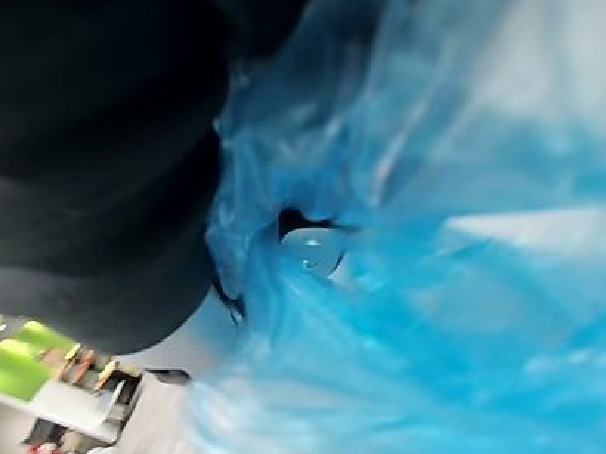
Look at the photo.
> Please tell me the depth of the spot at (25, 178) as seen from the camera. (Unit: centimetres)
11.9 cm
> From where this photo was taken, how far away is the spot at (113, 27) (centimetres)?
11.6 cm
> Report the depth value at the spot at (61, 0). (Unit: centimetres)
10.7 cm
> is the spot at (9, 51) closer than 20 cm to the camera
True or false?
true
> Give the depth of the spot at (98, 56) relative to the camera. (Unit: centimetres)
11.6 cm
